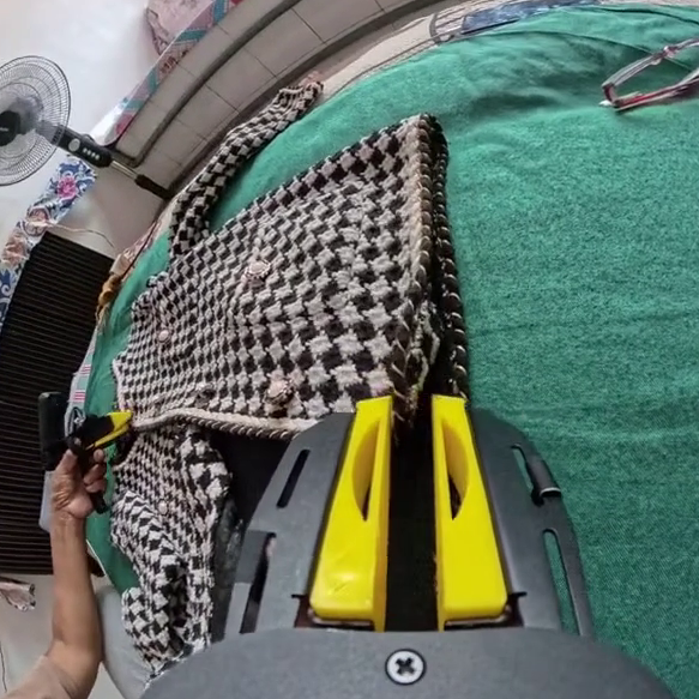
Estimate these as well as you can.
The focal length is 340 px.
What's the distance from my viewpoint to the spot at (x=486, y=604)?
0.049m.

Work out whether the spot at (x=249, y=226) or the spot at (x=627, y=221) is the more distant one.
The spot at (x=249, y=226).

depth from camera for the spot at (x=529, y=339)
0.159m.

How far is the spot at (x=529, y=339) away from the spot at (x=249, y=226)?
0.320m.

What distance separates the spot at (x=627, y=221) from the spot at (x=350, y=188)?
0.214m.

